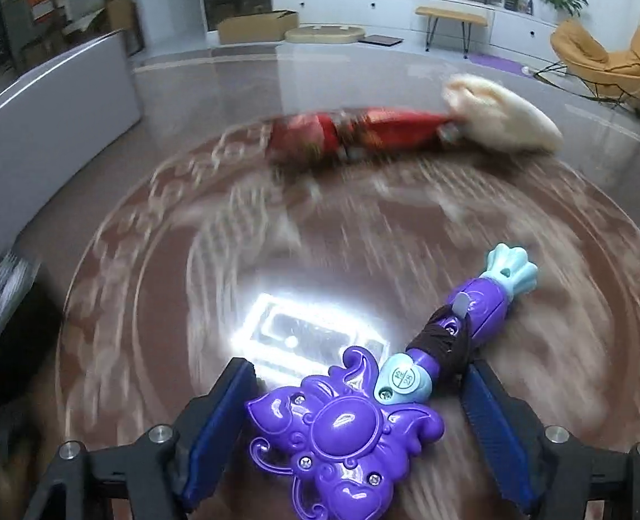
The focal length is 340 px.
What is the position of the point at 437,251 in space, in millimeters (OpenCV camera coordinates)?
(56, -5, 159)

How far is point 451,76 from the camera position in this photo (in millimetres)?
327

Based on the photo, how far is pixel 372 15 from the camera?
2430mm

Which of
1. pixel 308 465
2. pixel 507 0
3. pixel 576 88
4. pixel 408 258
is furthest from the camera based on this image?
pixel 507 0

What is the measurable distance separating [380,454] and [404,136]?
0.18 metres

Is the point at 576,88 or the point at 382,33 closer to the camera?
the point at 576,88

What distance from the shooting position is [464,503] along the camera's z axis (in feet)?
0.28

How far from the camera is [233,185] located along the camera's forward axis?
205mm

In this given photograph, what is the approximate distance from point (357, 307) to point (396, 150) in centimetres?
12.0

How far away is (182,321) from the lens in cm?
14.4

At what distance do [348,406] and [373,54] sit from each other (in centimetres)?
43.0

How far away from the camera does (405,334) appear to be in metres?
0.13

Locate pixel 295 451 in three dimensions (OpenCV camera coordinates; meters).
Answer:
(-0.009, 0.056, 0.091)

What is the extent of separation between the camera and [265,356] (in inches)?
5.15

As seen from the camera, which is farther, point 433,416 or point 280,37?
point 280,37

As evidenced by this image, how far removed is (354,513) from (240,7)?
4.09m

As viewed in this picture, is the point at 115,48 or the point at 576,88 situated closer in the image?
the point at 115,48

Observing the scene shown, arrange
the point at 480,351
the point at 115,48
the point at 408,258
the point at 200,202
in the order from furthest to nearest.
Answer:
the point at 115,48, the point at 200,202, the point at 408,258, the point at 480,351

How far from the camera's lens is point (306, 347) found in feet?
0.43

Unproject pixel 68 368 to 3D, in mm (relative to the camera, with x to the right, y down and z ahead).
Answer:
(-126, 51, 130)

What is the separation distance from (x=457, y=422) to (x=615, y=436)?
0.244 feet

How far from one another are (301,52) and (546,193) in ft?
1.20

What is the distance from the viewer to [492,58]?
7.182 feet
